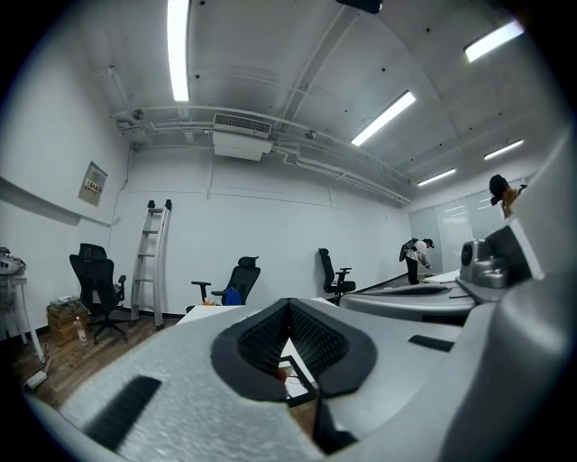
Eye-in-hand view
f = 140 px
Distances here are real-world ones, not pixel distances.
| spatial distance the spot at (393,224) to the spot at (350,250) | 2.64 m |
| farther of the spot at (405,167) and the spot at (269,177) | the spot at (405,167) |
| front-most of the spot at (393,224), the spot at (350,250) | the spot at (350,250) |
